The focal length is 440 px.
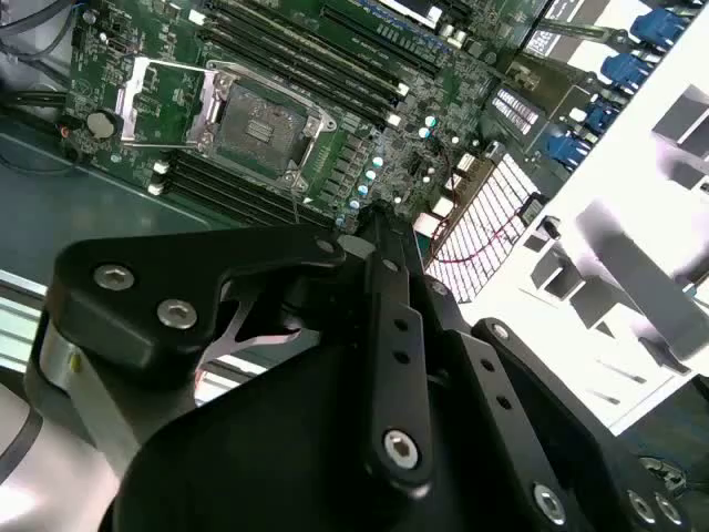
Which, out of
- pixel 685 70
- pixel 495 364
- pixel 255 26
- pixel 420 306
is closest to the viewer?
pixel 495 364

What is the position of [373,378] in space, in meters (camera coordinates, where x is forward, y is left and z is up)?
(0.075, -0.004, -0.020)

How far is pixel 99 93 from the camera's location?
33.0cm

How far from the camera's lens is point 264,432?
6.6 cm

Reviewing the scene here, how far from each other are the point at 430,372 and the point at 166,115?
12.45 inches

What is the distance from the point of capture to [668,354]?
44.3cm

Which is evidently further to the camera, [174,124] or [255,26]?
[174,124]

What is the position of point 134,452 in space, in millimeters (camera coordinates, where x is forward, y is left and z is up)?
(64, 32, -28)

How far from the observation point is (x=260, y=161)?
0.350m

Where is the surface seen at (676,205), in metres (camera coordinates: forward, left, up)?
(0.373, -0.278, 0.049)

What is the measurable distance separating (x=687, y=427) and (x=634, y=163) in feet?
6.306

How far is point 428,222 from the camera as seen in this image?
0.342 metres

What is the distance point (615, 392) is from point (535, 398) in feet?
1.609

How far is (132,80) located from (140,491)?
11.19 inches

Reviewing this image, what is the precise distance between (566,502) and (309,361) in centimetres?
4.9

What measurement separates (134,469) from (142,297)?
0.099 feet

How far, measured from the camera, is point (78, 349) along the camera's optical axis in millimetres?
73

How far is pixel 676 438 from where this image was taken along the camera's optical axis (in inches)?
70.02

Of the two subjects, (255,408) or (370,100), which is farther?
(370,100)

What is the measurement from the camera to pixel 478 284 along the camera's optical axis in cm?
24.3

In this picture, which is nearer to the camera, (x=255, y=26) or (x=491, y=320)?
(x=491, y=320)

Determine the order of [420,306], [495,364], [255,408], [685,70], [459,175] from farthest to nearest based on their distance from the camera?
[459,175] → [685,70] → [420,306] → [495,364] → [255,408]

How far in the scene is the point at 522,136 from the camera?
24.3 cm
